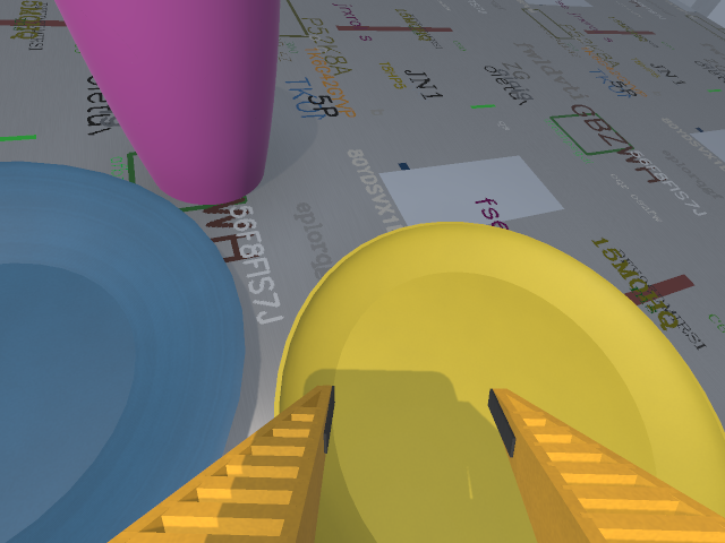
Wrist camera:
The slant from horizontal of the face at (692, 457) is 33 deg.
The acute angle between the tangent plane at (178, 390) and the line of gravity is 62 deg.
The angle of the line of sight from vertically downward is 36 deg.
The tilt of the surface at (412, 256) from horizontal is 30 deg.
